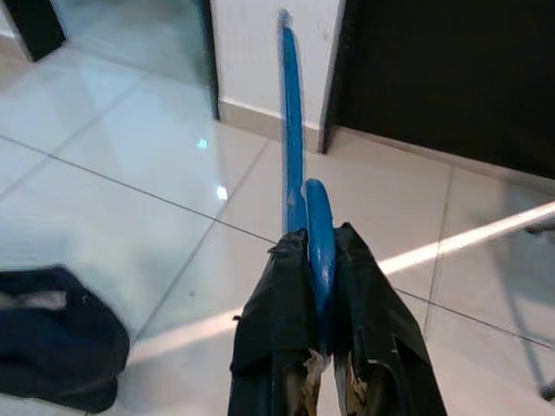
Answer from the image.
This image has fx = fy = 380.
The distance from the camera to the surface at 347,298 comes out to 7.2 cm.
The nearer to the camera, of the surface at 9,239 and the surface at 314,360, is the surface at 314,360.
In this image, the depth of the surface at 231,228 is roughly 99.6 cm.
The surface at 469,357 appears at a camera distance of 83.7 cm.
